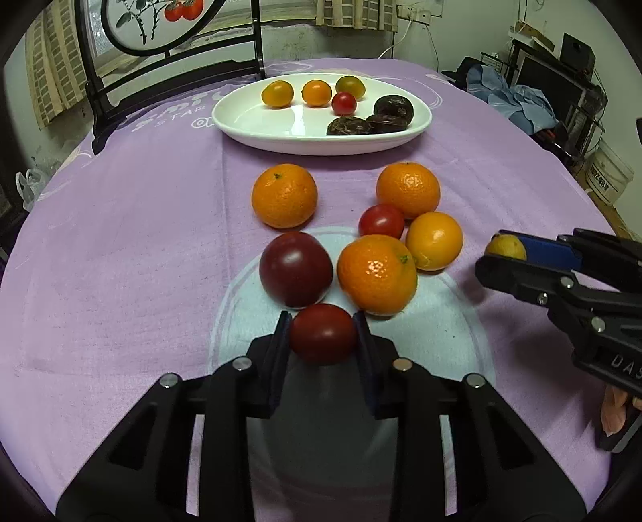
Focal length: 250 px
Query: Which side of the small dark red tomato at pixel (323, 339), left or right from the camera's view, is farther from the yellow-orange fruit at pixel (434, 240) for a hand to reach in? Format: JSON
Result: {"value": "left"}
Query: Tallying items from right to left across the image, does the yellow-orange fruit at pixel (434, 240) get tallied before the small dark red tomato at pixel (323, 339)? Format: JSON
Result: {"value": "yes"}
